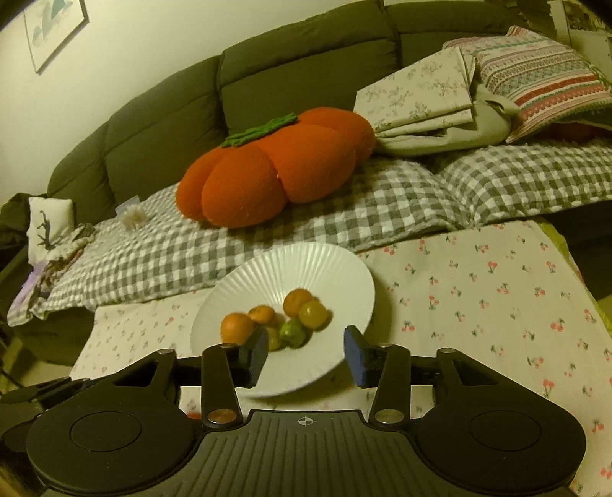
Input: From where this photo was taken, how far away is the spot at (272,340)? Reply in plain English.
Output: The distance between the camera and the spot at (272,340) comes out to 29.0 centimeters.
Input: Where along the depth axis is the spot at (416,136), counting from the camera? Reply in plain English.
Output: The spot at (416,136) appears at a camera distance of 46.1 centimeters.
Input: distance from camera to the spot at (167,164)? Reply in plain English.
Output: The distance between the lens and the spot at (167,164) is 86.8 centimeters.
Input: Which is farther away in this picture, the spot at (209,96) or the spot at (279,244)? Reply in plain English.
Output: From the camera's viewpoint, the farther of the spot at (209,96) and the spot at (279,244) is the spot at (209,96).
